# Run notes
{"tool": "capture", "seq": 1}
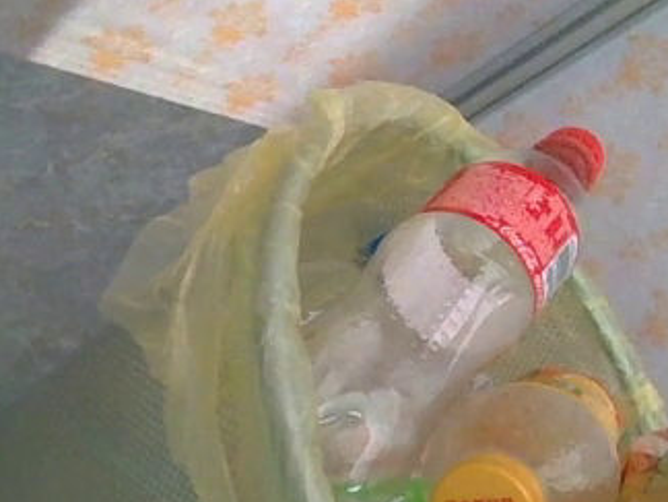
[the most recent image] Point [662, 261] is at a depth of 0.72 m.
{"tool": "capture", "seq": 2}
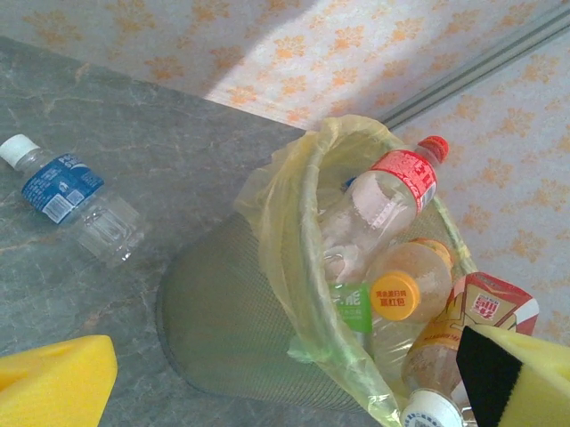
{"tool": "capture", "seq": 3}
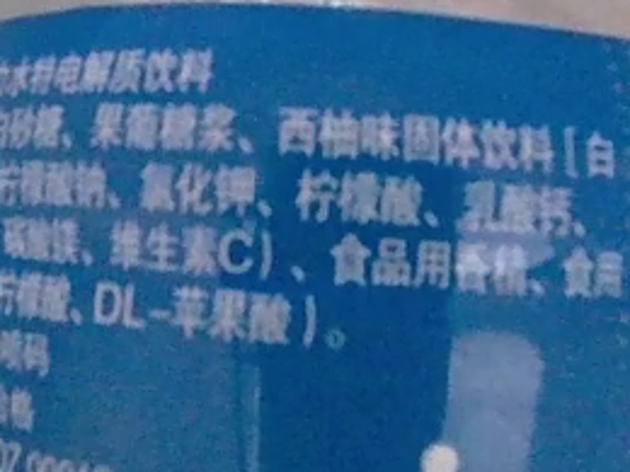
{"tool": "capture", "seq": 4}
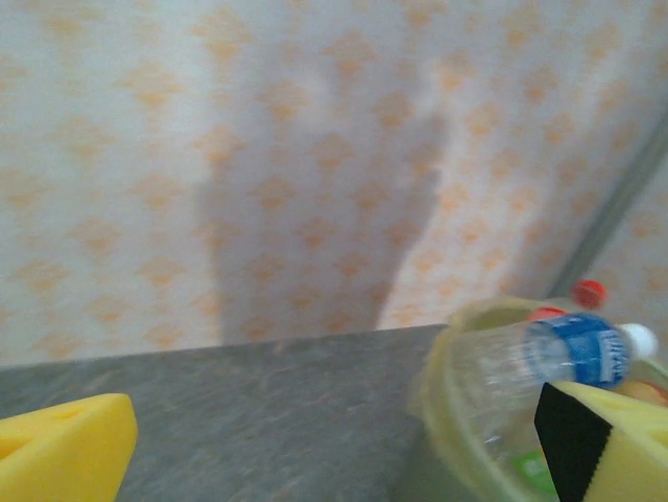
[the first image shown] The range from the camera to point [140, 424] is 0.28 m.
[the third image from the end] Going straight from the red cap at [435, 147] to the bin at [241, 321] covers 0.26 m.
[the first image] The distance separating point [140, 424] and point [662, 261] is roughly 0.56 m.
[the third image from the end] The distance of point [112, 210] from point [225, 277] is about 0.15 m.
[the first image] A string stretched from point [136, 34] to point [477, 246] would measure 0.39 m.
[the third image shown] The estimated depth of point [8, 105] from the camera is 0.06 m.
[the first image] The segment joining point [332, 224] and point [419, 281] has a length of 0.09 m.
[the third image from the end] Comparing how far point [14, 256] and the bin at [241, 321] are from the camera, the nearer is the bin at [241, 321].
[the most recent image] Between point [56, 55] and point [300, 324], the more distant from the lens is point [300, 324].
